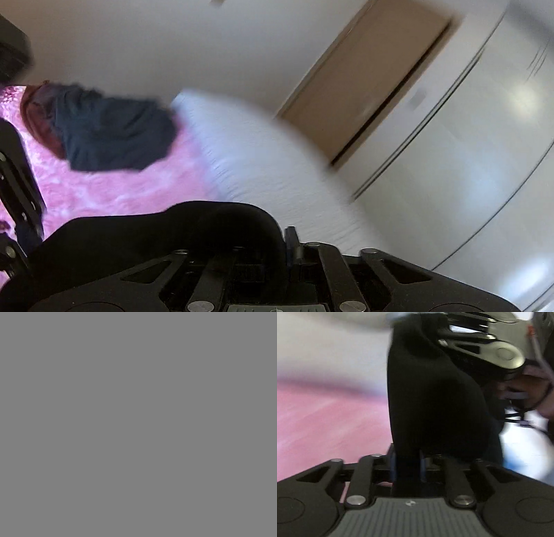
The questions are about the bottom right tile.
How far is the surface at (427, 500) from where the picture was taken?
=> I'd estimate 66 mm.
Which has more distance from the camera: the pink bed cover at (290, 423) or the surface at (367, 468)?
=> The more distant is the pink bed cover at (290, 423).
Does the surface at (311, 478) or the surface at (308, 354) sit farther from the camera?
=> The surface at (308, 354) sits farther back.
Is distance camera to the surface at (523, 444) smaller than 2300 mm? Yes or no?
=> Yes
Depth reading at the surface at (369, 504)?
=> Depth: 65 mm.
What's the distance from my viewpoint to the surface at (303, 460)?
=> The camera is 431 mm from the surface at (303, 460).
